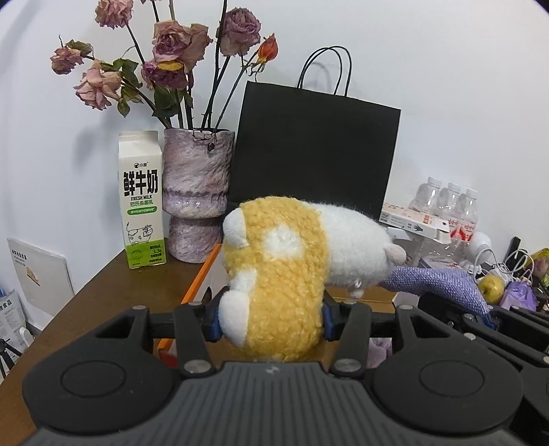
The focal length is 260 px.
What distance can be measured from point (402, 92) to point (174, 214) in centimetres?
50.1

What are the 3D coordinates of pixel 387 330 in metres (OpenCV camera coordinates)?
(0.047, 0.042, 0.092)

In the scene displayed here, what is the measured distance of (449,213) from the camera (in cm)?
47.6

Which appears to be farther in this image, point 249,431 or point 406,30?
point 406,30

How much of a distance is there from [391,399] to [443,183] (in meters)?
0.59

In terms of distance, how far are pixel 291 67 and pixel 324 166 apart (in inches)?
8.72

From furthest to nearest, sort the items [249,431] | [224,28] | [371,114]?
[371,114] → [224,28] → [249,431]

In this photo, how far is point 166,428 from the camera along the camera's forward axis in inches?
1.41

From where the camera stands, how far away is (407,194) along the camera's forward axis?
0.50 m

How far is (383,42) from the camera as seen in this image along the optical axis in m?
0.39

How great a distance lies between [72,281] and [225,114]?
0.71m

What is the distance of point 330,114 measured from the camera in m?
0.36

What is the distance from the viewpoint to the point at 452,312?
0.13 metres

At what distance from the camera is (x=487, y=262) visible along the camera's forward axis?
478 mm

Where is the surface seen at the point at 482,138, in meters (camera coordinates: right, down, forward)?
(0.506, -0.218, 0.434)

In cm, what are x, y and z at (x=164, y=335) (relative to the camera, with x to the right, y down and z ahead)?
(-4.4, 4.3, 9.1)

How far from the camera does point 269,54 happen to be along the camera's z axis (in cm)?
23.4

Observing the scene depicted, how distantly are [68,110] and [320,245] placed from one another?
0.71 meters

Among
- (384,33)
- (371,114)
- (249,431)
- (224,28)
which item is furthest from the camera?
(384,33)

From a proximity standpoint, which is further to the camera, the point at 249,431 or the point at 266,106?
the point at 266,106

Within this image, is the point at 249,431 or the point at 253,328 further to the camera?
the point at 253,328

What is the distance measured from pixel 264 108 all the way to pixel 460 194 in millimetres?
489

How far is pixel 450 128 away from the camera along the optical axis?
0.44m
